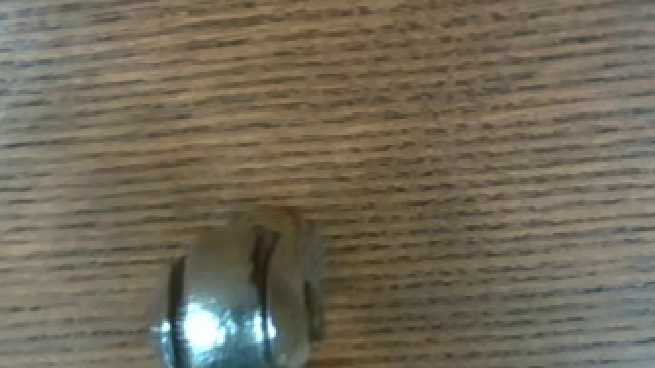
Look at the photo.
distance camera the spot at (37,52)
In cm, please. Answer in a sentence.
The distance between the lens and the spot at (37,52) is 8.8 centimetres.

Could you check if the spot at (68,37) is closer to the camera than 4 centimetres? Reply YES or NO.
NO

Depth estimate for the spot at (156,101), please. In cm, please. Answer in a sentence.
Looking through the camera, the spot at (156,101) is about 9.0 centimetres away.

distance from camera to the spot at (533,193) (cm)? Answer in a sentence.
The spot at (533,193) sits 9.3 centimetres from the camera.

camera to the spot at (625,352) distance pls
In cm, please. Answer in a sentence.
The camera sees the spot at (625,352) at a depth of 9.8 centimetres.

From where this photo was taken, how far away is the spot at (647,213) (cm)? Answer in a sentence.
From the lens, the spot at (647,213) is about 9.3 centimetres away.

What's the straight distance from the spot at (37,52) over to the spot at (68,37) (cm)? Answer in a sentence.
Measured point to point, the spot at (37,52) and the spot at (68,37) are 0.5 centimetres apart.

Range to the spot at (608,346) (cm)? Answer in a sentence.
Along the camera's viewing axis, the spot at (608,346) is 9.7 centimetres out.

